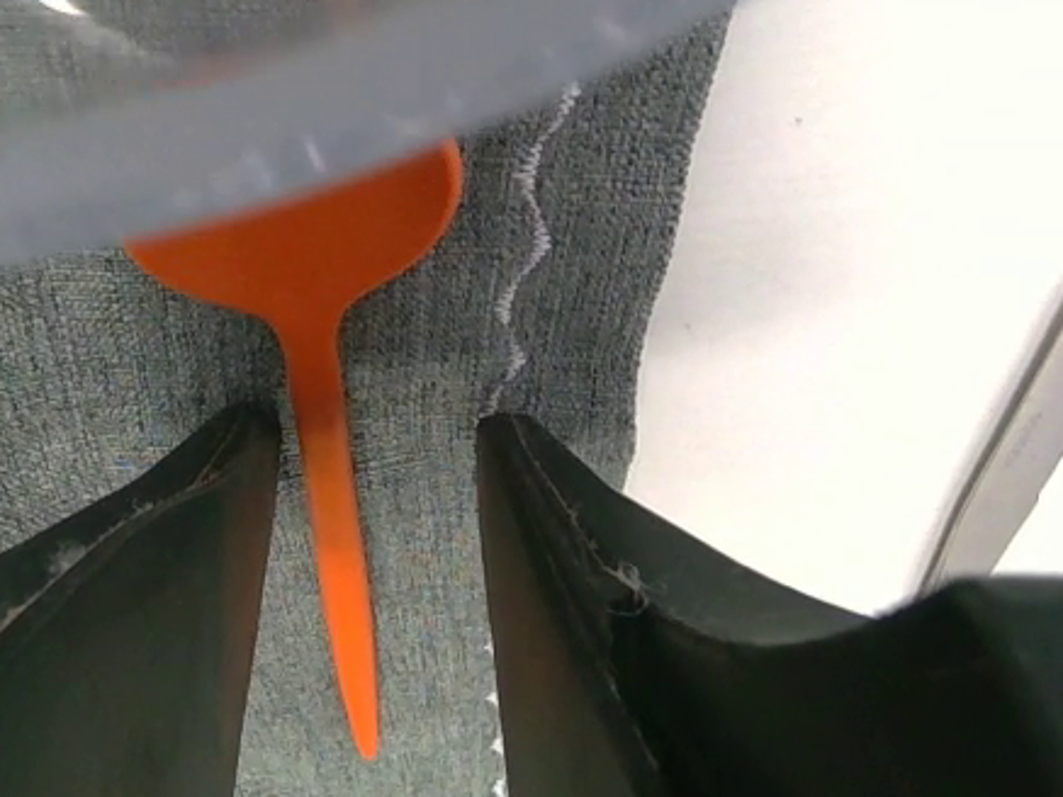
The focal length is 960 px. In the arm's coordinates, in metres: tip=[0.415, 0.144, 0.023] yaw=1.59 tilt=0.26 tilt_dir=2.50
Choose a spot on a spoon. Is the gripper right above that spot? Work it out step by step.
Spoon: at (324, 266)
Going straight down, the gripper lands at: (372, 418)
Error right in the picture ≈ -0.007 m
Error up in the picture ≈ 0.033 m
Picture right, in the arm's axes = (cos(yaw), sin(yaw)) = (cos(1.59), sin(1.59)) = (-0.019, 1.000)
Picture up, in the arm's axes = (-sin(yaw), cos(yaw)) = (-1.000, -0.019)
Move = error right × picture right + error up × picture up = -0.007 × (-0.019, 1.000) + 0.033 × (-1.000, -0.019) = (-0.033, -0.008) m
Target = tip + move = (0.415, 0.144) + (-0.033, -0.008) = (0.382, 0.136) m
Distance to move = √((-0.033)² + (-0.008)²) = 0.034 m
Lined up (within 0.02 m)? 0.034 ≥ 0.02, so no
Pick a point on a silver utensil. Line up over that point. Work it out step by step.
Silver utensil: at (1017, 436)
Going straight down, the gripper lands at: (372, 418)
Error right in the picture ≈ 0.123 m
Error up in the picture ≈ -0.022 m
Picture right, in the arm's axes = (cos(yaw), sin(yaw)) = (cos(1.59), sin(1.59)) = (-0.019, 1.000)
Picture up, in the arm's axes = (-sin(yaw), cos(yaw)) = (-1.000, -0.019)
Move = error right × picture right + error up × picture up = 0.123 × (-0.019, 1.000) + (-0.022) × (-1.000, -0.019) = (0.020, 0.123) m
Target = tip + move = (0.415, 0.144) + (0.020, 0.123) = (0.435, 0.267) m
Distance to move = √(0.020² + 0.123²) = 0.125 m
Lined up before the move (within 0.02 m)? 0.125 ≥ 0.02, so no
